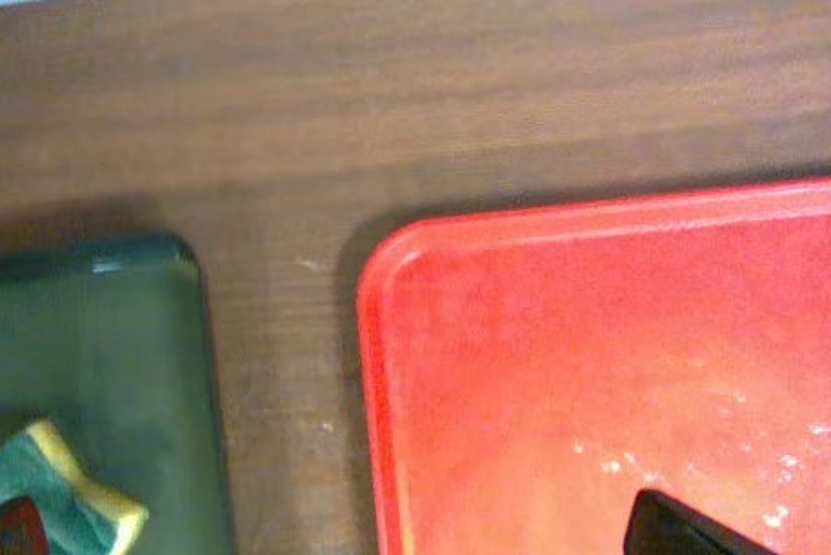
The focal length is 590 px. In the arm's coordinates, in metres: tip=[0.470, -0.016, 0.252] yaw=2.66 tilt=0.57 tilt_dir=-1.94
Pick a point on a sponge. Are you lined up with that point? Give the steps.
Sponge: at (93, 521)
Spot straight below the gripper: (369, 421)
Gap right in the picture ≈ -0.152 m
Gap up in the picture ≈ -0.056 m
Picture right, in the arm's axes = (cos(yaw), sin(yaw)) = (cos(2.66), sin(2.66)) = (-0.886, 0.463)
Picture up, in the arm's axes = (-sin(yaw), cos(yaw)) = (-0.463, -0.886)
Move = gap right * picture right + gap up * picture up = -0.152 * (-0.886, 0.463) + (-0.056) * (-0.463, -0.886) = (0.161, -0.021) m
Goal = tip + move = (0.470, -0.016) + (0.161, -0.021) = (0.631, -0.037) m
Distance to move = sqrt(0.161^2 + (-0.021)^2) = 0.162 m
Lined up (within 0.02 m)? 0.162 >= 0.02, so no
